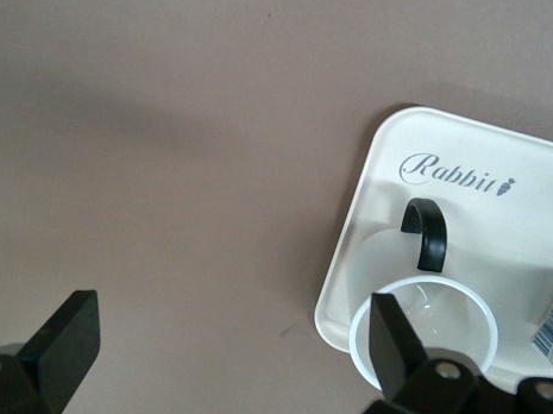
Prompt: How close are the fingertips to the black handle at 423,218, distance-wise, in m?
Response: 0.18 m

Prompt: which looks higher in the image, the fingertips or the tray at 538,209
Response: the tray at 538,209

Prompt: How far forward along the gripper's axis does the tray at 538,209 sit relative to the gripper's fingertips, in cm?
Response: 19 cm

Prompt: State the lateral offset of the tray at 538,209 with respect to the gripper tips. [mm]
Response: 223 mm to the right

